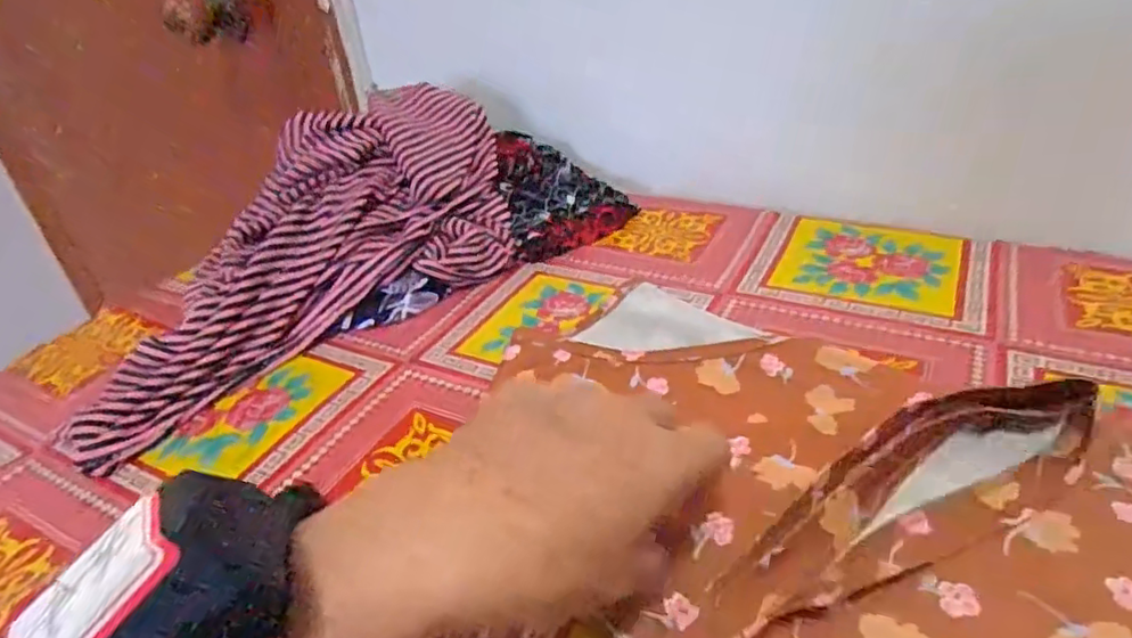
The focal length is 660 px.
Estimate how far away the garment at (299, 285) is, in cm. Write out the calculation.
Edge pixels: (60, 440), (510, 212)
Actual size ~ 36.3 cm
Size in the image = sqrt((510 - 60)**2 + (440 - 212)**2) = 504 px
Distance from the camera = focal length * actual size / size in the image = 660 * 36.3 / 504 = 47.5 cm
